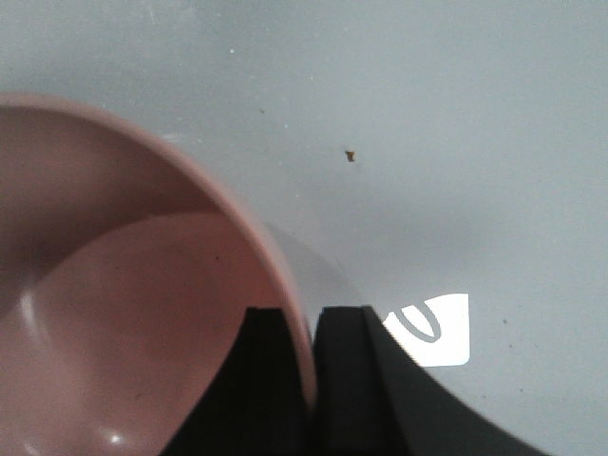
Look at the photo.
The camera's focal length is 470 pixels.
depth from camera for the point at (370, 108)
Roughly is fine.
Close to 17 centimeters.
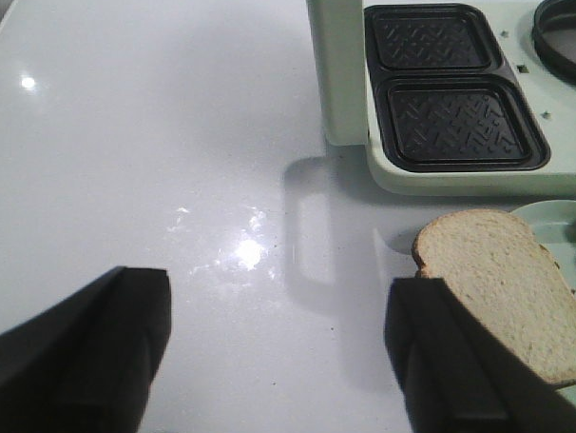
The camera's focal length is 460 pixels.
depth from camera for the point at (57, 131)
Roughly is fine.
Close to 49 centimeters.
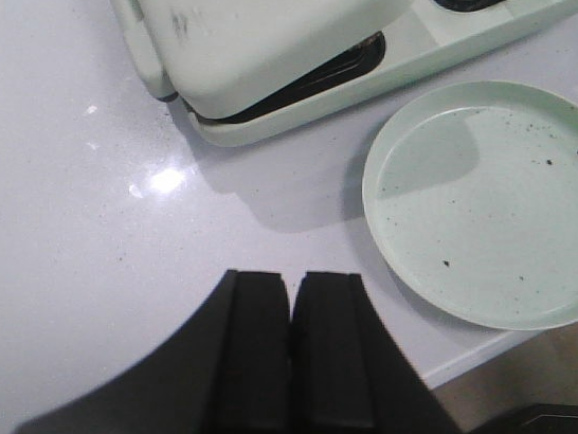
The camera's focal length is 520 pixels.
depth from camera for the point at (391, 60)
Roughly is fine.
Close to 35 centimeters.
